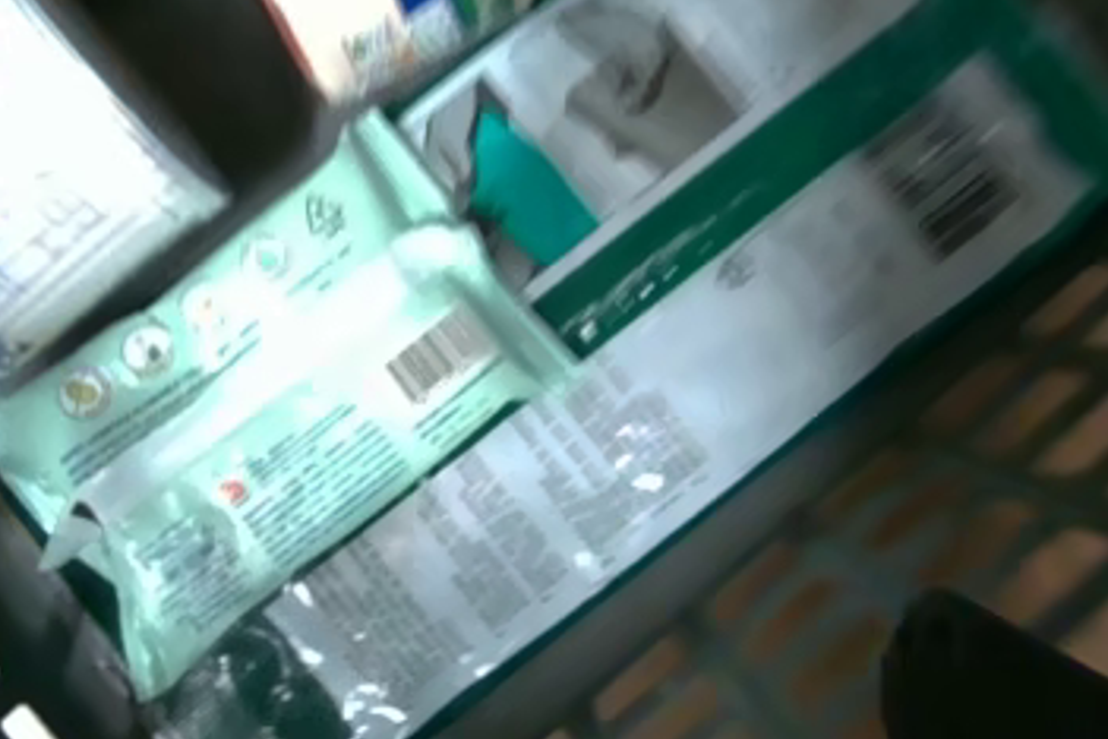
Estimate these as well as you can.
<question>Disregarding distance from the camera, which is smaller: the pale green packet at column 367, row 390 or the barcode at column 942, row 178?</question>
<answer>the barcode</answer>
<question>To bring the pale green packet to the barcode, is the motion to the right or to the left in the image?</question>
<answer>right</answer>
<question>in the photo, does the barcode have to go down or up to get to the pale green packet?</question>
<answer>down</answer>
